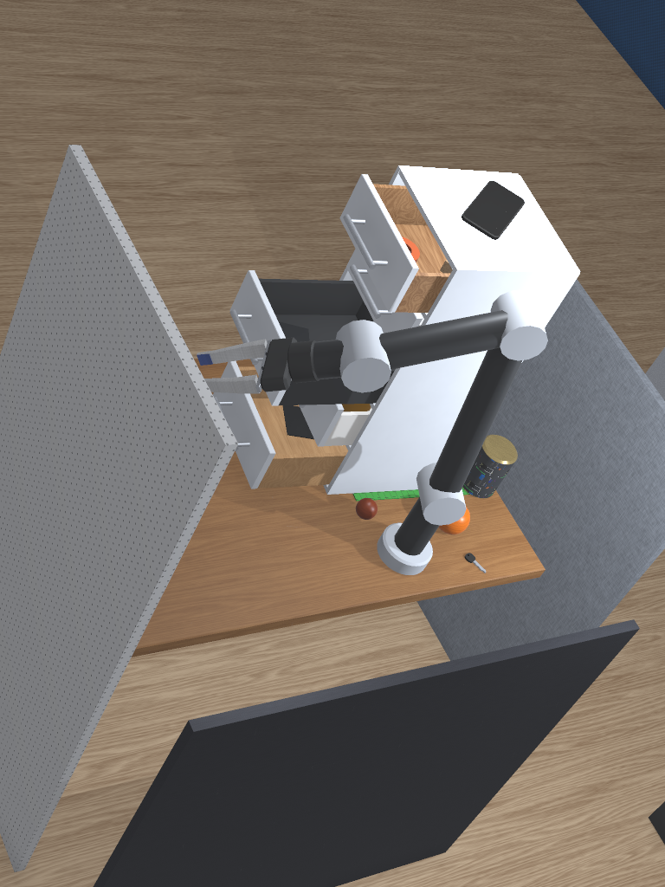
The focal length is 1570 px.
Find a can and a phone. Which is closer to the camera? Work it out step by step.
Can: at (490, 466), depth ≈ 294.4 cm
Phone: at (493, 210), depth ≈ 262.4 cm
Comparison: 262.4 < 294.4
Answer: phone
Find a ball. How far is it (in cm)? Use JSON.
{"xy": [366, 508], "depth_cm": 282.8}
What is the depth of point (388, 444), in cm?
280.5
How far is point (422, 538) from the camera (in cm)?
275.8
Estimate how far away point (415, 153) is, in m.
5.107
